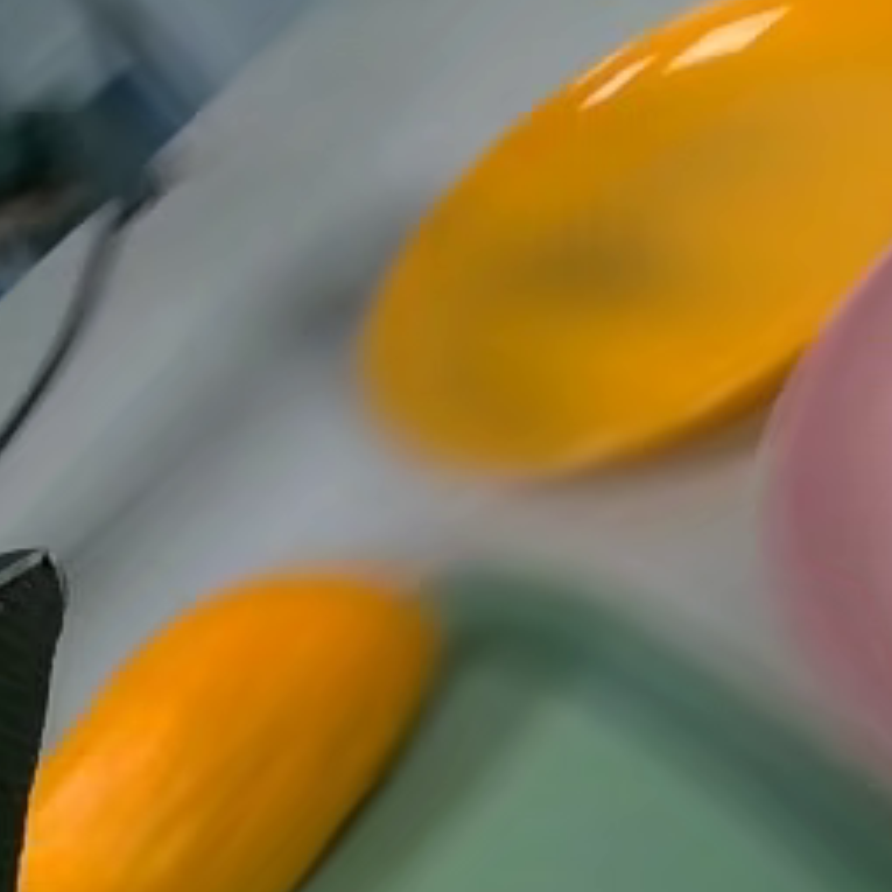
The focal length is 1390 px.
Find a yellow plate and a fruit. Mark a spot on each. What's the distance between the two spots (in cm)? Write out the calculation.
Yellow plate: at (725, 127), depth: about 41.9 cm
Fruit: at (204, 781), depth: about 27.7 cm
Gap in the image plane: about 21.7 cm
Depth gap = 41.9 - 27.7 = 14.2 cm
Distance = sqrt(gap in the image plane^2 + depth gap^2) = sqrt(21.7^2 + 14.2^2) = 25.9 cm
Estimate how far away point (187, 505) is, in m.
0.472
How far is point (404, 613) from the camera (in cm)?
29.3
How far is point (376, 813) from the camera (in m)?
0.306
